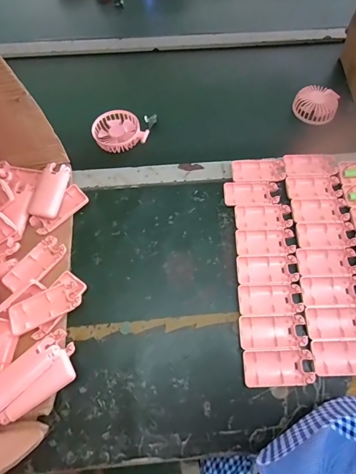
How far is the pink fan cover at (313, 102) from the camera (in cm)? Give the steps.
Endpoints: (291, 105), (338, 105)
Physical size ≈ 9.8 cm
Size in the image = 338 − 291 = 47 px
Focal length ≈ 320 px
Distance = focal length × physical size / size in the image = 320 × 9.8 / 47 = 66.7 cm
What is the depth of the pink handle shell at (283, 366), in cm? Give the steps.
Endpoints: (243, 375), (315, 372)
Physical size ≈ 9.9 cm
Size in the image = √((315 − 243)² + (375 − 372)²) = 72 px
Distance = focal length × physical size / size in the image = 320 × 9.9 / 72 = 44.0 cm
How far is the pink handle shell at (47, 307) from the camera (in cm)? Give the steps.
Endpoints: (11, 330), (84, 283)
Physical size ≈ 12.5 cm
Size in the image = √((84 − 11)² + (330 − 283)²) = 87 px
Distance = focal length × physical size / size in the image = 320 × 12.5 / 87 = 46.0 cm
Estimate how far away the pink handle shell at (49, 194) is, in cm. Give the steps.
Endpoints: (63, 164), (44, 218)
Physical size ≈ 9.8 cm
Size in the image = √((63 − 44)² + (218 − 164)²) = 57 px
Distance = focal length × physical size / size in the image = 320 × 9.8 / 57 = 55.0 cm
